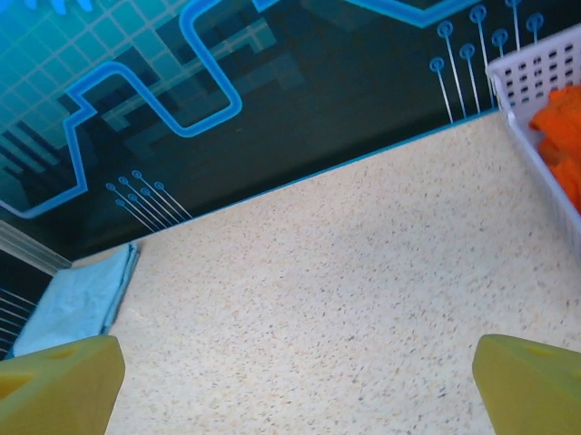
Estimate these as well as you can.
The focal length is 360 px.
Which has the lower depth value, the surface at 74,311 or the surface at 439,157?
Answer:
The surface at 439,157.
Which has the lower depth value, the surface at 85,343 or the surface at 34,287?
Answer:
The surface at 85,343.
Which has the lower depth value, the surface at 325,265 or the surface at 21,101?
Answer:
The surface at 325,265.
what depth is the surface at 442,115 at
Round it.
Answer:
20 inches.
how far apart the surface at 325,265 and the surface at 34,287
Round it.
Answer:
30 inches.
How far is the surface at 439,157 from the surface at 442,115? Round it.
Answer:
3 inches.
